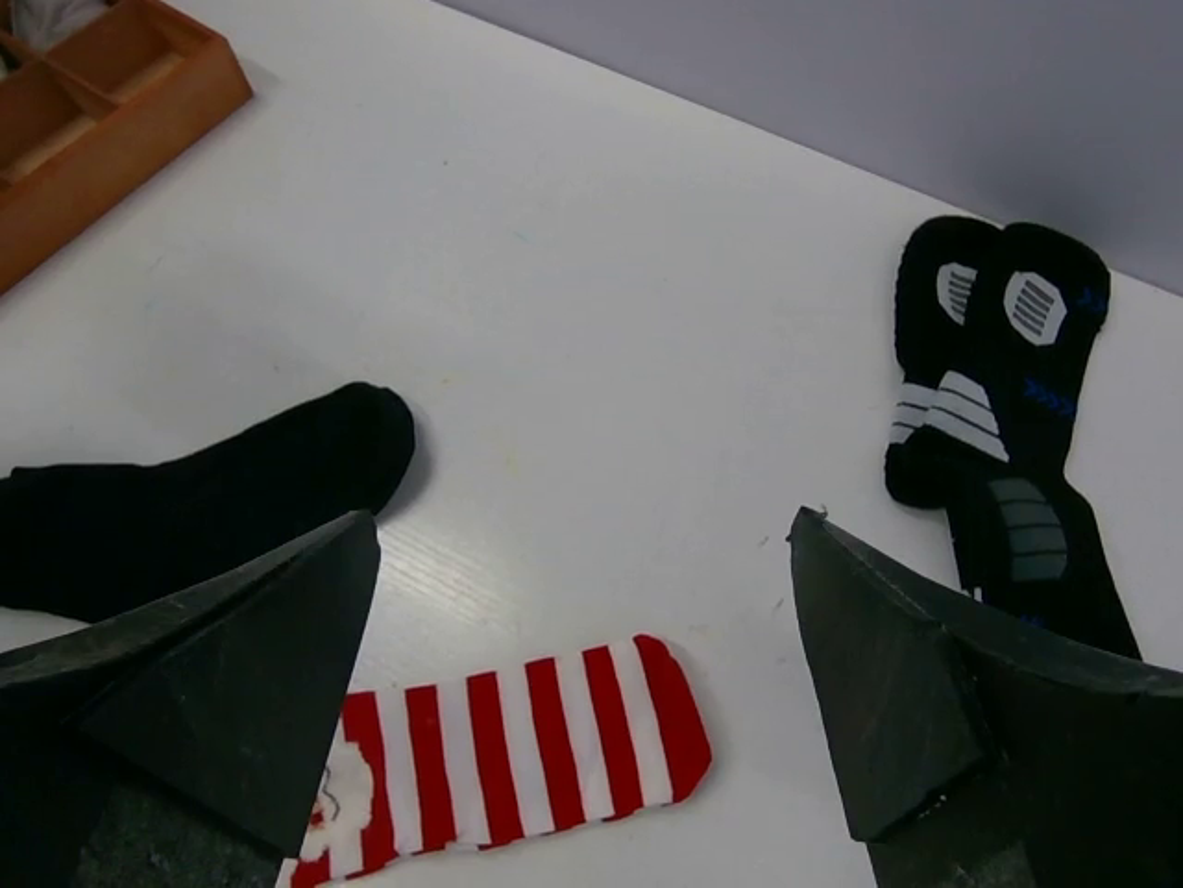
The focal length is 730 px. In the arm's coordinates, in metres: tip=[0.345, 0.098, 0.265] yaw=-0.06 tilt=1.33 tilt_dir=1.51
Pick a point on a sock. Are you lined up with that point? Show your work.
Sock: pixel (490, 759)
Going straight down, the gripper lands at: (595, 687)
Gap right in the image ~ -0.051 m
Gap up in the image ~ -0.035 m
Image right, in the arm's axes = (cos(yaw), sin(yaw)) = (cos(-0.06), sin(-0.06)) = (0.998, -0.060)
Image up, in the arm's axes = (-sin(yaw), cos(yaw)) = (0.060, 0.998)
Move = gap right * image right + gap up * image up = -0.051 * (0.998, -0.060) + (-0.035) * (0.060, 0.998) = (-0.053, -0.032) m
Goal = tip + move = (0.345, 0.098) + (-0.053, -0.032) = (0.292, 0.066) m
Length of the move = sqrt((-0.053)**2 + (-0.032)**2) = 0.062 m
Lined up (within 0.02 m)? 0.062 >= 0.02, so no
